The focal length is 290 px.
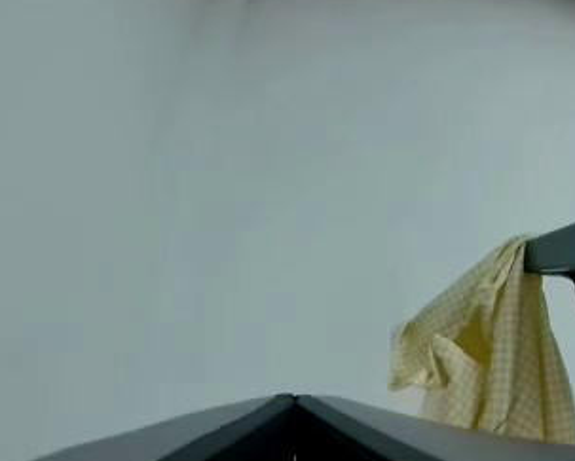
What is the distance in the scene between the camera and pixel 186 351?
0.677 m

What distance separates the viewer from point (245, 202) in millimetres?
767

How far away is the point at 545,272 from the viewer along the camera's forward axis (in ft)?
0.526

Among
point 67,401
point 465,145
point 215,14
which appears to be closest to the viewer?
point 67,401

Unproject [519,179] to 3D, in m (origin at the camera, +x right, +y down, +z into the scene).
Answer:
(0.606, -0.147, 0.630)

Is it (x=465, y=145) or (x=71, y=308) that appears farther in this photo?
(x=465, y=145)

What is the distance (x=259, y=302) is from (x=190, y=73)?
80.7 cm

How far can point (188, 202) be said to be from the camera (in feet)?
2.641

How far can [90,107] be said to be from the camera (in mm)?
579

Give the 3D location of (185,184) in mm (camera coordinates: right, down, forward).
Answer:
(-302, -138, 824)

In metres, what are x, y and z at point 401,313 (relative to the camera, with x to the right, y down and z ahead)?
(0.258, 0.187, 0.603)

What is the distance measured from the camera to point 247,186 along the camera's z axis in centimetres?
78.0

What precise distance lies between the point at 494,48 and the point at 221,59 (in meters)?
0.934

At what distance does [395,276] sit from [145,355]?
68.3 cm

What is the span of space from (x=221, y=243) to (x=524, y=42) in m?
1.247

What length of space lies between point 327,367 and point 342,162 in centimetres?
51.6

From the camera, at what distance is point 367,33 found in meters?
0.885

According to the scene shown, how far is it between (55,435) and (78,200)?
54.2 cm

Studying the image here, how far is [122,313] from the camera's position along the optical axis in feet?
2.281

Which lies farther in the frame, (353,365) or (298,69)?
(298,69)

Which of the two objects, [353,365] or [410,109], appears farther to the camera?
[410,109]

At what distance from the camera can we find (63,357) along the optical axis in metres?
0.510

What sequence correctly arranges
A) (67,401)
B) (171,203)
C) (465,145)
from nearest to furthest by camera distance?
(67,401), (465,145), (171,203)
